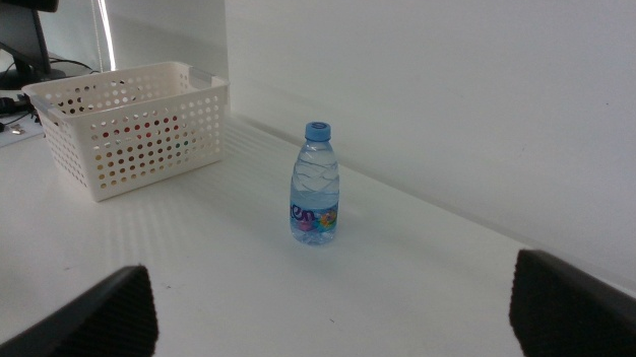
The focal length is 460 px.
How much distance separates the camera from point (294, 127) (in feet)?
3.127

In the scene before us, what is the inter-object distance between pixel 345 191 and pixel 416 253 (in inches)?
7.25

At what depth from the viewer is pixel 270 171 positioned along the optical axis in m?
0.816

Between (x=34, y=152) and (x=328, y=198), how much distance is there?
0.585m

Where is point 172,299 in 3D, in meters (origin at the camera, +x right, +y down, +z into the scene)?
(-0.165, 0.138, 0.518)

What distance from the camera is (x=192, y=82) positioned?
881mm

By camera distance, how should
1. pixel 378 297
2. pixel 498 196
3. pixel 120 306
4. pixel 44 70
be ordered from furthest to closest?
1. pixel 44 70
2. pixel 498 196
3. pixel 378 297
4. pixel 120 306

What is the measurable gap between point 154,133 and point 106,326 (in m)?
0.674

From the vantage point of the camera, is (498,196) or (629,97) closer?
(629,97)

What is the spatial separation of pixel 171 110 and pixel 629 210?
0.667 metres

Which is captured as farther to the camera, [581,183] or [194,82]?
[194,82]

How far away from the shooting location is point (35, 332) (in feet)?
0.286

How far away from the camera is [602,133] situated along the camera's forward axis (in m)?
0.587

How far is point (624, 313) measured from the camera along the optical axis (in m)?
0.089

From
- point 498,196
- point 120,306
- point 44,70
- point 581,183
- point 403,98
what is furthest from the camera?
point 44,70

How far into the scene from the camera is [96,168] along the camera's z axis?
674mm

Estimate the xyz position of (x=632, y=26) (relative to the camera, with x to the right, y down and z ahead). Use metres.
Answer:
(0.359, -0.173, 0.530)

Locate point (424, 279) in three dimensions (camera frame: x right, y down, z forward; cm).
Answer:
(13.4, 12.7, 58.1)

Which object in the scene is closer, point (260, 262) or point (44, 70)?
point (260, 262)

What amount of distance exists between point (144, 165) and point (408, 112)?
1.436 ft

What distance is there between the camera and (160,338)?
467mm

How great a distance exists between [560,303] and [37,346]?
104 millimetres

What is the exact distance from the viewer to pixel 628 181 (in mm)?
585
